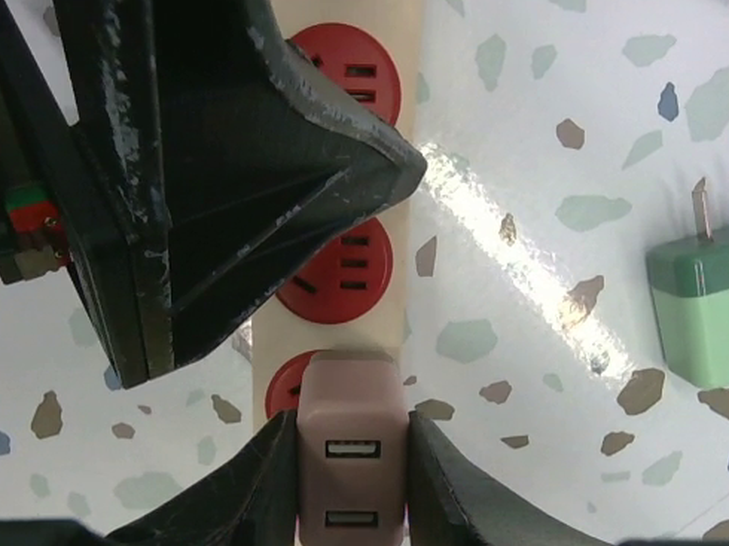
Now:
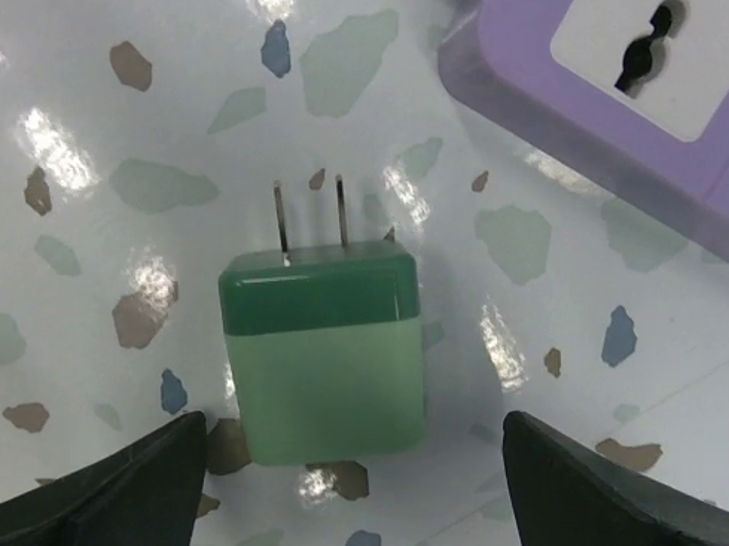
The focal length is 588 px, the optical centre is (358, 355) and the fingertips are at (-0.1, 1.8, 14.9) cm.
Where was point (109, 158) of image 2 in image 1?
[555, 198]
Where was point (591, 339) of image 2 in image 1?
out of view
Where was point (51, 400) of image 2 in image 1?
[513, 377]
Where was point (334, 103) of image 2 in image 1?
[710, 130]
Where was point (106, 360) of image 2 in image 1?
[553, 340]
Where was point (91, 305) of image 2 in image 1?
[543, 302]
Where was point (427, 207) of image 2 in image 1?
out of view
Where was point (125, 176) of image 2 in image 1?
[566, 208]
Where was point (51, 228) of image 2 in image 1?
[516, 253]
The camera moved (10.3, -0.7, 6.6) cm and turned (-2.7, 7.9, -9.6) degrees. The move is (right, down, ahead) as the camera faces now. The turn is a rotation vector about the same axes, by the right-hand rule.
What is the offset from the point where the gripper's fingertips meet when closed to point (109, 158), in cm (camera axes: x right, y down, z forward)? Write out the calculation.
Match in image 1: (555, 198)
Lens distortion: small
With the camera's turn undone = (555, 198) rotated by (2.7, -7.9, 9.6) degrees = (495, 202)
Disparity in x = 495 - 109 = 386 px
Pixels from centre = 495 - 358 = 137 px
Depth = (focal length × move right - pixels from centre × move ahead) / disparity = (588 × 10.3 - 137 × 6.6) / 386 = (6056.4 - 904.2) / 386 = 5152.2 / 386 = 13.3 cm
Right of the camera = (x - centre x) × depth / focal length = (109 - 358) × 13.3 / 588 = -5.6 cm
Down from the camera = (y - centre y) × depth / focal length = (158 - 355) × 13.3 / 588 = -4.5 cm
Offset = (right, down, depth) - fingertips = (-5.6, -4.5, 13.3) - (-0.1, 1.8, 14.9) = (-5.5, -6.3, -1.6) cm
Is that point where the fingertips would close? no
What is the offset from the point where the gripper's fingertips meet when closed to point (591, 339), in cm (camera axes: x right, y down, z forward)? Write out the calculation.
Match in image 1: out of view, so can't triangulate
Depth ≈ 15.1 cm
Right of the camera = (x - centre x) × depth / focal length = (591 - 358) × 15.1 / 588 = 6.0 cm
Down from the camera = (y - centre y) × depth / focal length = (339 - 355) × 15.1 / 588 = -0.4 cm
Offset = (right, down, depth) - fingertips = (6.0, -0.4, 15.1) - (-0.1, 1.8, 14.9) = (6.1, -2.2, 0.2) cm
Is that point where the fingertips would close? no
